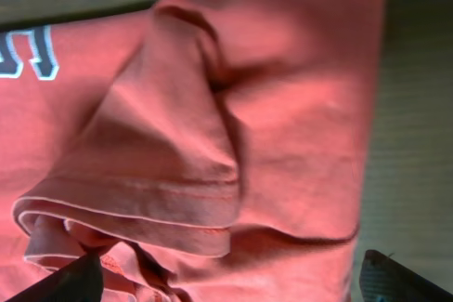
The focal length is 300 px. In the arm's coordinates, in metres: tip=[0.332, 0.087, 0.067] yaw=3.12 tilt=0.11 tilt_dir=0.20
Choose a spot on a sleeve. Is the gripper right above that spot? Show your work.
Sleeve: pixel (213, 176)
Going straight down, the gripper lands at: (241, 191)
Offset right in the image ≈ -0.013 m
Offset up in the image ≈ 0.008 m
Image right, in the arm's axes = (cos(yaw), sin(yaw)) = (cos(3.12), sin(3.12)) = (-1.000, 0.022)
Image up, in the arm's axes = (-sin(yaw), cos(yaw)) = (-0.022, -1.000)
Move = offset right × image right + offset up × image up = -0.013 × (-1.000, 0.022) + 0.008 × (-0.022, -1.000) = (0.013, -0.008) m
Goal = tip + move = (0.332, 0.087) + (0.013, -0.008) = (0.345, 0.079) m
Distance to move = √(0.013² + (-0.008)²) = 0.015 m
Lined up (within 0.02 m)? 0.015 < 0.02, so yes
